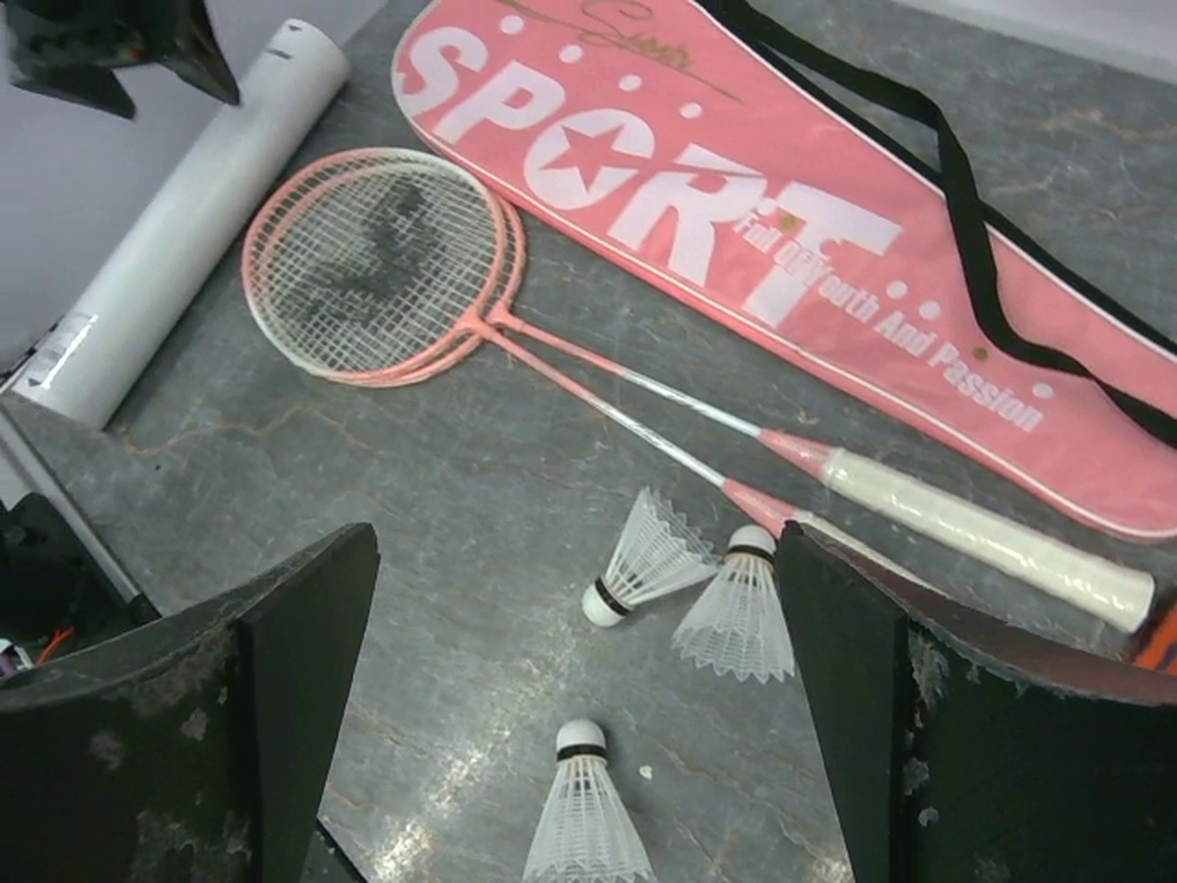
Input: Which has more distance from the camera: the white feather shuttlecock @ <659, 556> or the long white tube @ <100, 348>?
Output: The long white tube.
